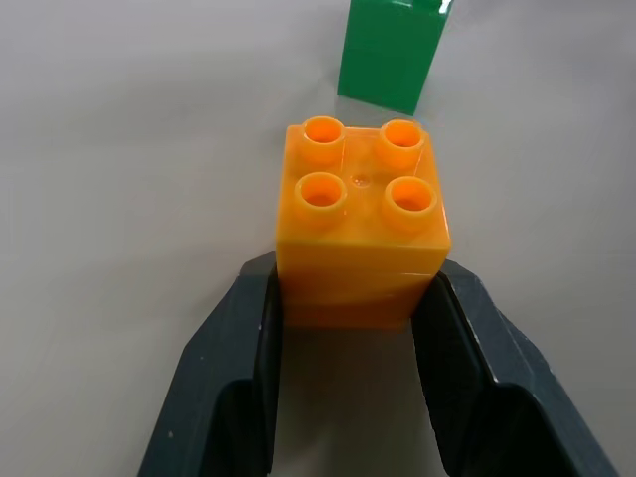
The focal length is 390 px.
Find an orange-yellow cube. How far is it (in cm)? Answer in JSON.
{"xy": [363, 238], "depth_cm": 7.3}
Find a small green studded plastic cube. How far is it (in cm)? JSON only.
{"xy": [392, 39], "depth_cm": 13.3}
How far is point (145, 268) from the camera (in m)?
0.10
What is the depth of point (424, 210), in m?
0.07
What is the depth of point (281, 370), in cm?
8.5
